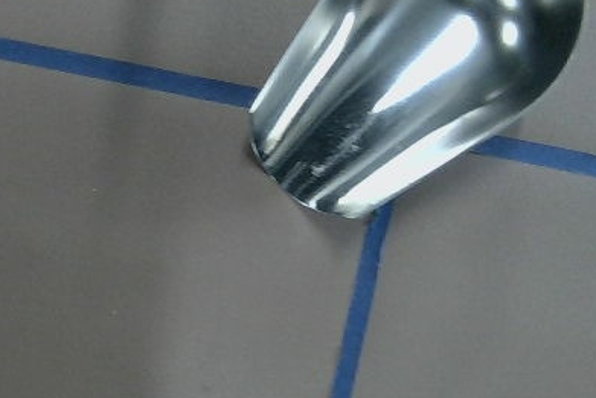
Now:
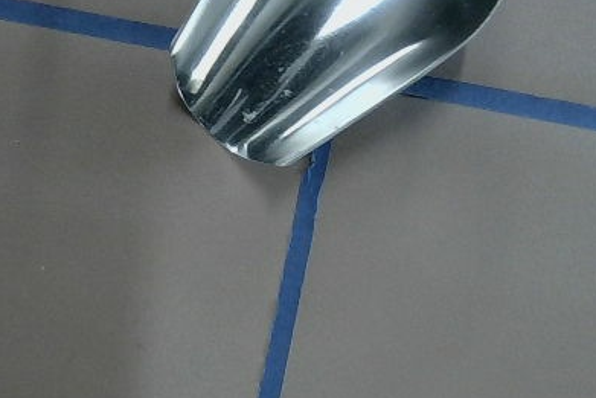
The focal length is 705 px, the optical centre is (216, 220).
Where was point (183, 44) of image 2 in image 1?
[260, 106]
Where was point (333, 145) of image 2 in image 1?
[399, 199]
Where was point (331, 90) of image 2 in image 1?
[400, 148]
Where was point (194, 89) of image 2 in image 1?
[269, 147]
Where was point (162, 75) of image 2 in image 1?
[238, 131]
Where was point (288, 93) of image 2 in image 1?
[356, 149]
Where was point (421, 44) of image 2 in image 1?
[487, 107]
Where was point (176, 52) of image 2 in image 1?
[253, 111]
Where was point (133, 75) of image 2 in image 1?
[207, 129]
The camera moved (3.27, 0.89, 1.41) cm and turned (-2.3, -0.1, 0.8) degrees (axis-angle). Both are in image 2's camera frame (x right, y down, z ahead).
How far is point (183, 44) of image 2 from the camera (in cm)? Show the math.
Match in image 1: (260, 106)
Lens distortion: small
Corrected for the turn = (260, 106) rotated by (2.3, 0.1, -0.8) degrees = (260, 76)
Parallax in x = 260 - 183 = 77 px
Pixels from centre = 260 - 216 = 44 px
Depth = (focal length * move right - pixels from centre * move ahead) / parallax = (705 * 3.27 - 44 * 1.41) / 77 = (2305.35 - 62.04) / 77 = 2243.31 / 77 = 29.1 cm
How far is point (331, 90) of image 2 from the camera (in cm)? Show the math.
Match in image 1: (400, 148)
Lens distortion: small
Corrected for the turn = (400, 148) rotated by (2.3, 0.1, -0.8) degrees = (401, 117)
Parallax in x = 401 - 331 = 70 px
Pixels from centre = 401 - 216 = 185 px
Depth = (focal length * move right - pixels from centre * move ahead) / parallax = (705 * 3.27 - 185 * 1.41) / 70 = (2305.35 - 260.85) / 70 = 2044.5 / 70 = 29.2 cm
